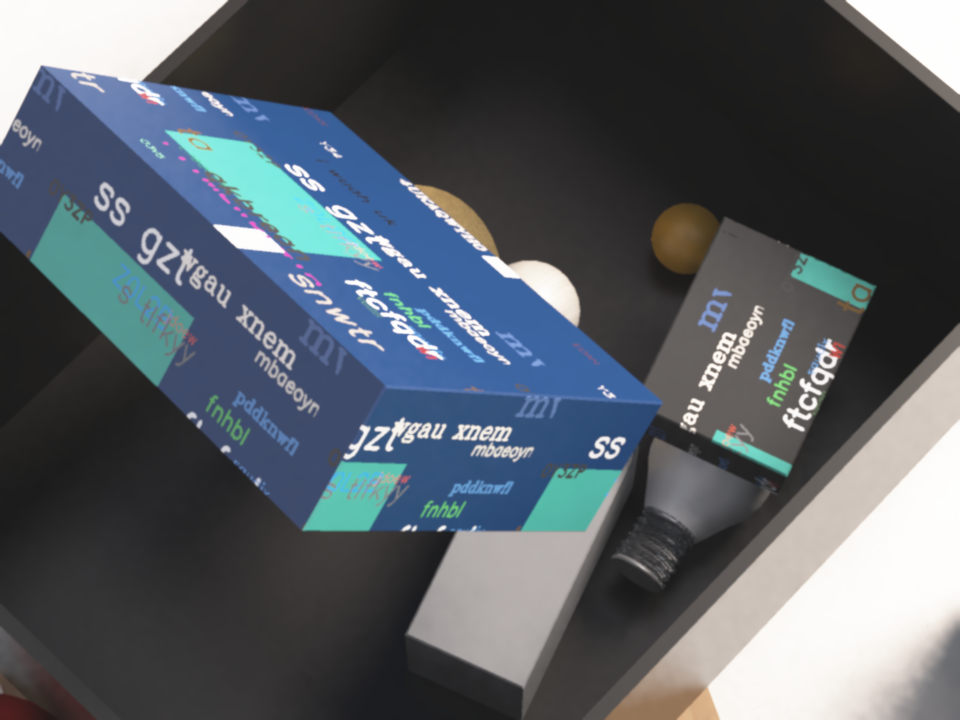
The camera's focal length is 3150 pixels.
The straight-line distance between the box seen at (314, 311) and pixel (554, 163) is 0.4 m.
The straight-line distance between pixel (239, 407) and pixel (692, 145) is 0.4 m.
The straight-line distance between pixel (624, 347) and pixel (801, 14) is 0.2 m.
The ball seen at (684, 237) is at a depth of 1.3 m.
Looking at pixel (952, 166) and the box seen at (314, 311), the camera sits closer to the box seen at (314, 311).
From the look of it, pixel (624, 347) is 1.4 m from the camera.
